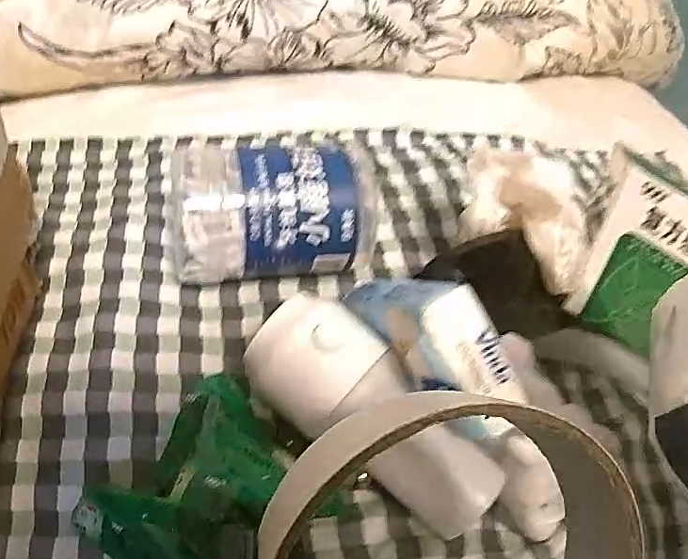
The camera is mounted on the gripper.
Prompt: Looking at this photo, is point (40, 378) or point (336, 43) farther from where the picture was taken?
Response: point (336, 43)

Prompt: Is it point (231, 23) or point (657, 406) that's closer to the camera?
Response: point (657, 406)

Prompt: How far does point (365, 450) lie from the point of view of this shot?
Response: 10.0 cm

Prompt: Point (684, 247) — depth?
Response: 22.5 cm

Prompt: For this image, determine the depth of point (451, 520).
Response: 18.3 cm

